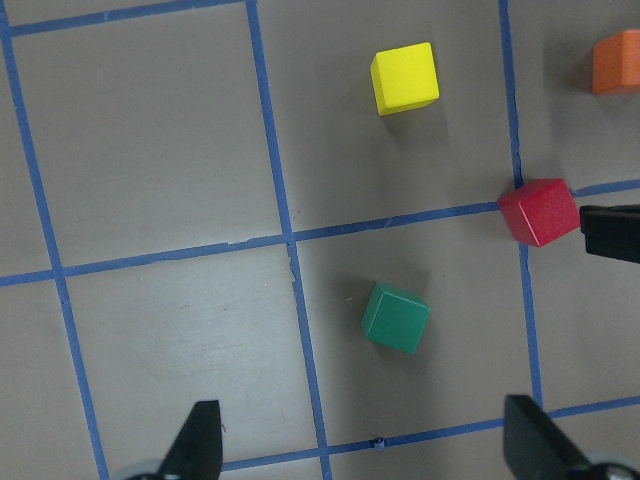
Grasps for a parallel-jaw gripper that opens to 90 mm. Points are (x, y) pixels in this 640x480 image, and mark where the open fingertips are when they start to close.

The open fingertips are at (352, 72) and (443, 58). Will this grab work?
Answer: Yes

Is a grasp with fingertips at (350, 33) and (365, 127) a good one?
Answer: No

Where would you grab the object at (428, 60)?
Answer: [[363, 90], [438, 75]]

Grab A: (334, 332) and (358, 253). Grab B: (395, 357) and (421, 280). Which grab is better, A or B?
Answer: B

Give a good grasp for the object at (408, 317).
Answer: [[352, 310], [433, 317]]

